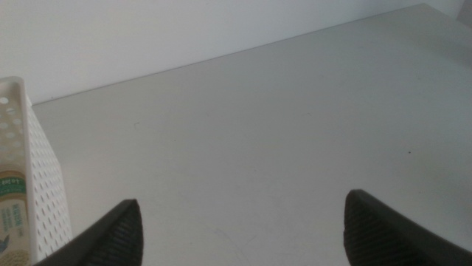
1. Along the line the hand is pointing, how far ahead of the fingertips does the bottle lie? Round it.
approx. 20 cm
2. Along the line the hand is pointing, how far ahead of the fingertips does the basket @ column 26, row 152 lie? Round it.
approx. 18 cm
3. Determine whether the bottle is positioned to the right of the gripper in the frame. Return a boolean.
false
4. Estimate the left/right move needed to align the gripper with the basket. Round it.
left 20 cm
